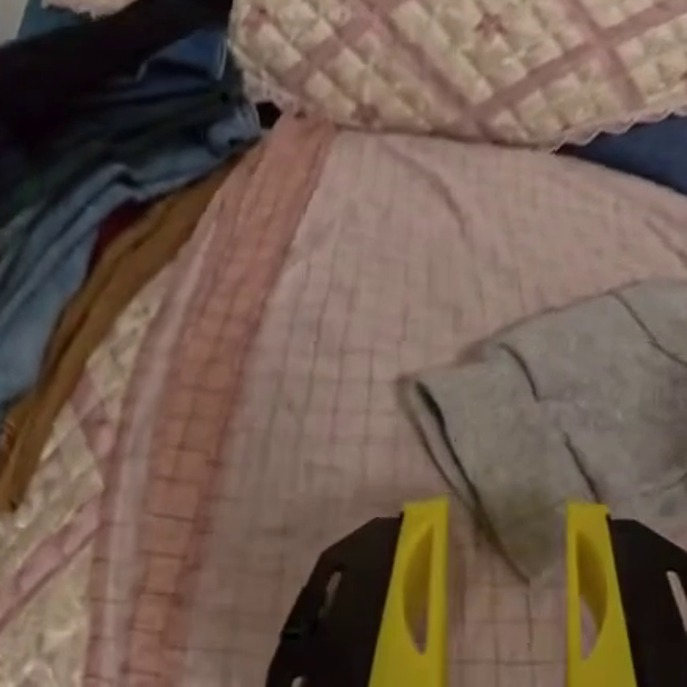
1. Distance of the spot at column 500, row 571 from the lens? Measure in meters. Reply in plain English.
The spot at column 500, row 571 has a depth from the camera of 0.259 meters.
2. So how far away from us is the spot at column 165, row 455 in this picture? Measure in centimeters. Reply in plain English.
The spot at column 165, row 455 sits 35.6 centimeters from the camera.
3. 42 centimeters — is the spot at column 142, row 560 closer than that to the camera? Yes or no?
Yes
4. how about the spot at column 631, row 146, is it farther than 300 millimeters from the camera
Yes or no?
Yes
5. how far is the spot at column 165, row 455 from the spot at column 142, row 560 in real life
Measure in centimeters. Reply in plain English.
The Euclidean distance from the spot at column 142, row 560 to the spot at column 165, row 455 measures 8.5 centimeters.
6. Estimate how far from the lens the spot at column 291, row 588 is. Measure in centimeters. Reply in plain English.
In this image, the depth of the spot at column 291, row 588 is roughly 27.1 centimeters.
